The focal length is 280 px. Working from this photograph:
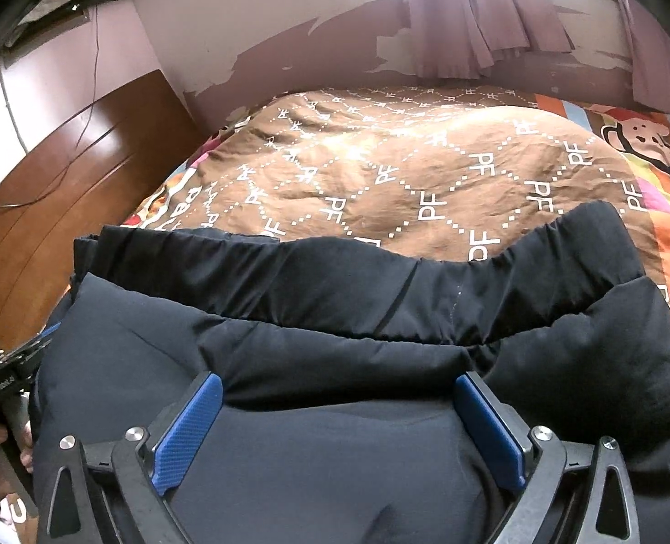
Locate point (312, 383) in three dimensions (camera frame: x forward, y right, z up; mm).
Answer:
(125, -11, -53)

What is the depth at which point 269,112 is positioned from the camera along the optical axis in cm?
60.9

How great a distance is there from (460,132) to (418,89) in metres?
0.49

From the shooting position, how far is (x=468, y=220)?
224 mm

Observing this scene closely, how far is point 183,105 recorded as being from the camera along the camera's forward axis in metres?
0.95

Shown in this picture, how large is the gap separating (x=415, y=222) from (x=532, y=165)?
135 millimetres

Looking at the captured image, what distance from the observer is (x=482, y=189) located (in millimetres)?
228

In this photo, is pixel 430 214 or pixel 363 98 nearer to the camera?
pixel 430 214

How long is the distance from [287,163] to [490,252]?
29.4 centimetres

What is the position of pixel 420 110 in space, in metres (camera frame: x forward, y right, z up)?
(0.504, 0.177, 0.345)

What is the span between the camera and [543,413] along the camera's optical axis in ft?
0.28

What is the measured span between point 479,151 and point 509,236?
0.11m

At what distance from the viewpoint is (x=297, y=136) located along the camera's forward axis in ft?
1.71

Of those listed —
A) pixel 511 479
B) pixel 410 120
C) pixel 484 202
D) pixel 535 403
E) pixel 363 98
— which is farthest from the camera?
pixel 363 98

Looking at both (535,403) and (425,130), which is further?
(425,130)

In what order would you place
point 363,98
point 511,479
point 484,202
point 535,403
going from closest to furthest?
1. point 511,479
2. point 535,403
3. point 484,202
4. point 363,98

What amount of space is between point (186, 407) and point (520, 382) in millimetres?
136

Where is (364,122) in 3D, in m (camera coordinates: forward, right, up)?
(0.504, 0.057, 0.301)

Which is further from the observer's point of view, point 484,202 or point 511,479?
point 484,202

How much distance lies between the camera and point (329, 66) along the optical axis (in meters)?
0.77

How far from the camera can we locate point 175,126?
0.94 metres

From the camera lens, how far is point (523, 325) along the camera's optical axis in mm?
116

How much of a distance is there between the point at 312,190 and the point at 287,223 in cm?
5.5
